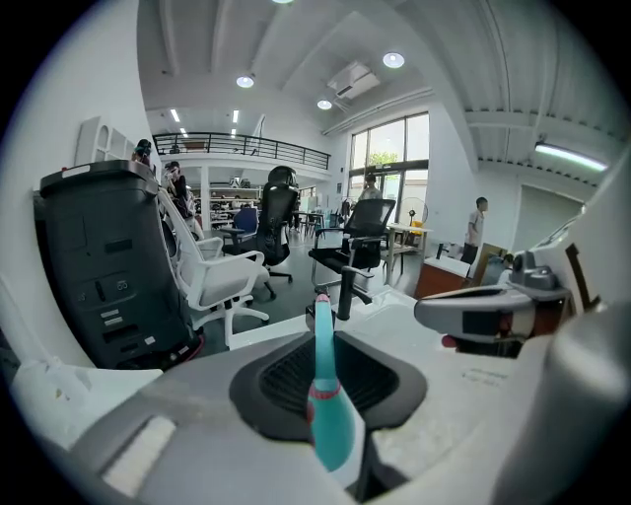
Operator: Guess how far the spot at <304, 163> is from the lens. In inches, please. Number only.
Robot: 211.5
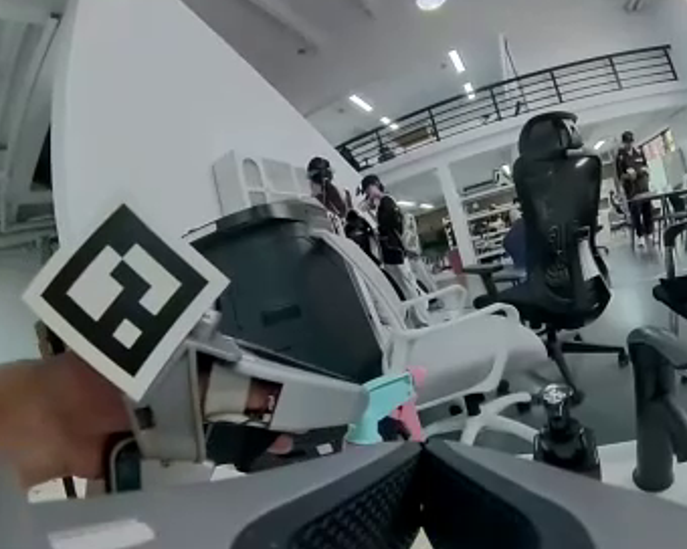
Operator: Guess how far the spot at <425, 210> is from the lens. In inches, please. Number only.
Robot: 233.8
